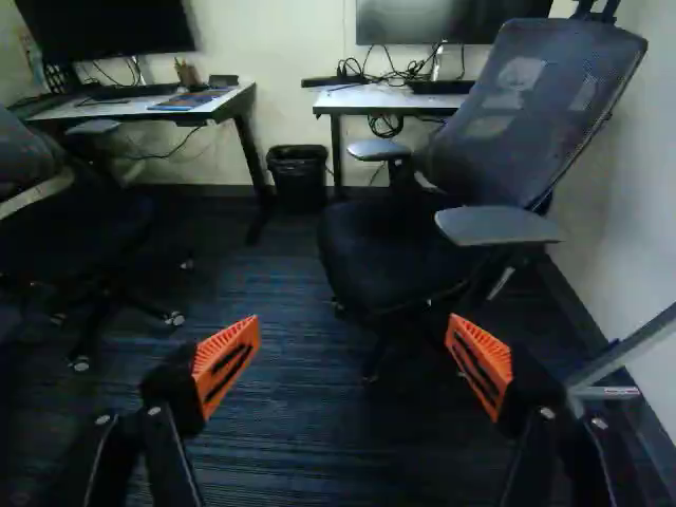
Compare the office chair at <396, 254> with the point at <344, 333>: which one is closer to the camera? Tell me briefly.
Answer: The office chair at <396, 254>, I think.
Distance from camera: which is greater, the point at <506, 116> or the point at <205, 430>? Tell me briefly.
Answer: My answer is the point at <205, 430>.
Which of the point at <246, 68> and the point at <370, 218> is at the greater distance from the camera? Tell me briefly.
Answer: Farther: the point at <246, 68>
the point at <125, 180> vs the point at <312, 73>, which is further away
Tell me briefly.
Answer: The point at <125, 180>, I'd say.
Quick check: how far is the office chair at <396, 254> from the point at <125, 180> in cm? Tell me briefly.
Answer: Best guess: 212.1 centimetres.
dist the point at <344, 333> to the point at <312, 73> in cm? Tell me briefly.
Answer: ~138.9 centimetres
